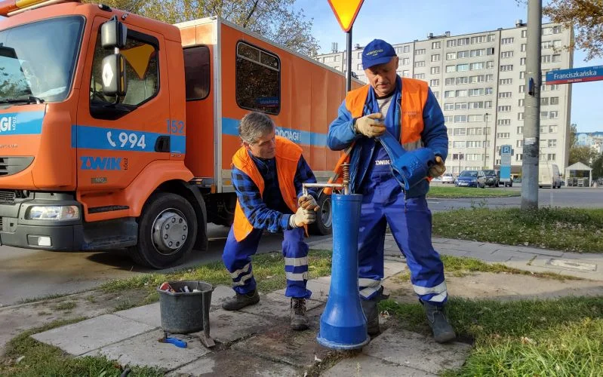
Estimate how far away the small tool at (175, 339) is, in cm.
290.0
